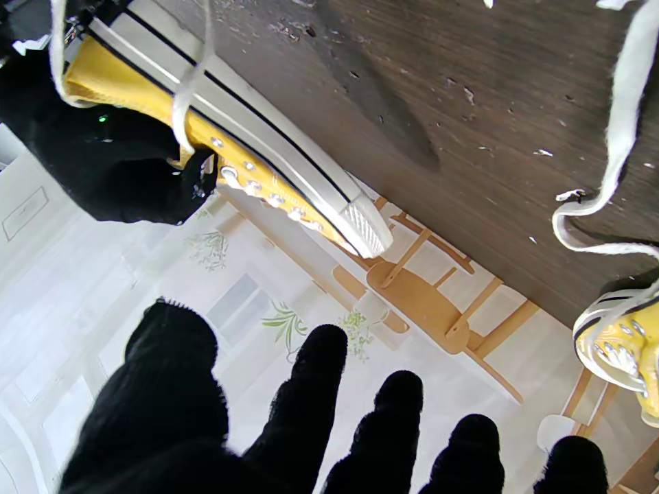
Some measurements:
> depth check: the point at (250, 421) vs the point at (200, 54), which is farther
the point at (250, 421)
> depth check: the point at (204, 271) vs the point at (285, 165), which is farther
the point at (204, 271)
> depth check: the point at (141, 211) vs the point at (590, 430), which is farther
the point at (590, 430)
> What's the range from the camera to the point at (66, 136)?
23.5 centimetres
